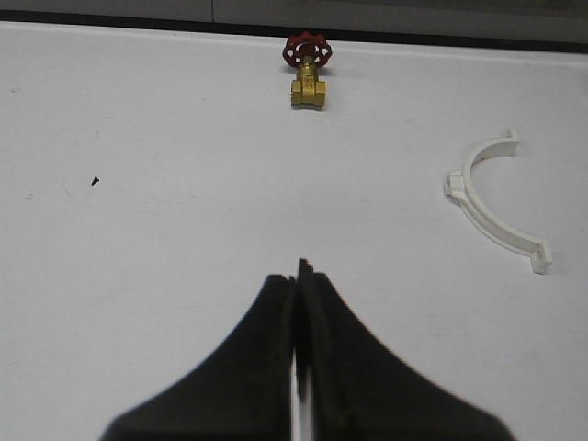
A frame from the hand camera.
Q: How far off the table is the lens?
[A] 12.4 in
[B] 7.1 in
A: A
